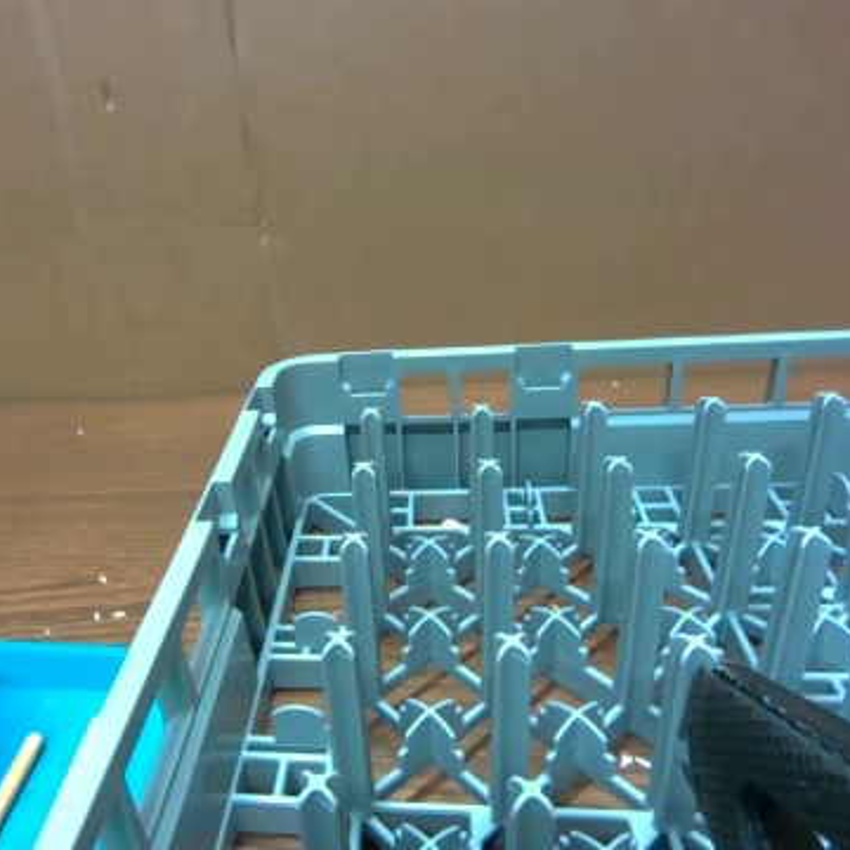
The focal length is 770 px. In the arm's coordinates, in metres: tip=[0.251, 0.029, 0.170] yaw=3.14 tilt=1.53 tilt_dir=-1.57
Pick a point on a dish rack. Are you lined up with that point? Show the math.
Dish rack: at (813, 544)
Where the gripper would land if it went straight down: below the image
Offset right in the image: about 0.158 m
Offset up in the image: about 0.146 m
Image right, in the arm's axes = (cos(yaw), sin(yaw)) = (cos(3.14), sin(3.14)) = (-1.000, 0.002)
Image up, in the arm's axes = (-sin(yaw), cos(yaw)) = (-0.002, -1.000)
Move = offset right * image right + offset up * image up = 0.158 * (-1.000, 0.002) + 0.146 * (-0.002, -1.000) = (-0.158, -0.146) m
Target = tip + move = (0.251, 0.029) + (-0.158, -0.146) = (0.093, -0.117) m
Length of the move = sqrt((-0.158)^2 + (-0.146)^2) = 0.215 m
Lined up (within 0.02 m)? 0.215 >= 0.02, so no
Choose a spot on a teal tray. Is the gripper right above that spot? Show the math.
Teal tray: at (36, 683)
Where the gripper would land if it went straight down: below the image
Offset right in the image: about -0.153 m
Offset up in the image: about 0.193 m
Image right, in the arm's axes = (cos(yaw), sin(yaw)) = (cos(3.14), sin(3.14)) = (-1.000, 0.002)
Image up, in the arm's axes = (-sin(yaw), cos(yaw)) = (-0.002, -1.000)
Move = offset right * image right + offset up * image up = -0.153 * (-1.000, 0.002) + 0.193 * (-0.002, -1.000) = (0.153, -0.193) m
Target = tip + move = (0.251, 0.029) + (0.153, -0.193) = (0.404, -0.164) m
Length of the move = sqrt(0.153^2 + (-0.193)^2) = 0.246 m
Lined up (within 0.02 m)? 0.246 >= 0.02, so no
